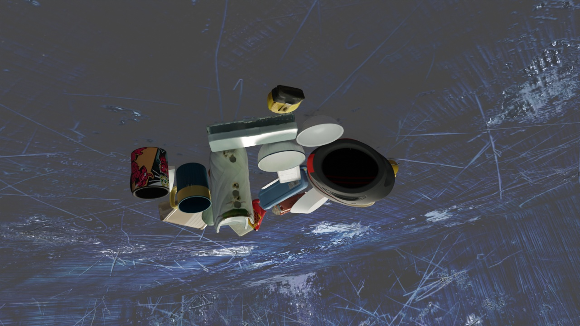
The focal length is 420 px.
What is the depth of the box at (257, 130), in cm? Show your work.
Opposite edges: (207, 139), (297, 126)
Real size ≈ 20.3 cm
Apparent size = √((297 − 207)² + (139 − 126)²) = 91 px
Distance = focal length × real size / apparent size = 420 × 20.3 / 91 = 93.7 cm
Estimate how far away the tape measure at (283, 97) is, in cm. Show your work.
Opposite edges: (267, 98), (304, 97)
Real size ≈ 7.6 cm
Apparent size = √((304 − 267)² + (98 − 97)²) = 37 px
Distance = focal length × real size / apparent size = 420 × 7.6 / 37 = 86.3 cm
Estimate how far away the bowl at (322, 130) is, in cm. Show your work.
Opposite edges: (295, 139), (343, 127)
Real size ≈ 11.2 cm
Apparent size = √((343 − 295)² + (139 − 127)²) = 49 px
Distance = focal length × real size / apparent size = 420 × 11.2 / 49 = 96.0 cm
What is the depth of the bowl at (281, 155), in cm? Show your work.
Opposite edges: (257, 160), (305, 152)
Real size ≈ 11.7 cm
Apparent size = √((305 − 257)² + (160 − 152)²) = 49 px
Distance = focal length × real size / apparent size = 420 × 11.7 / 49 = 100.3 cm
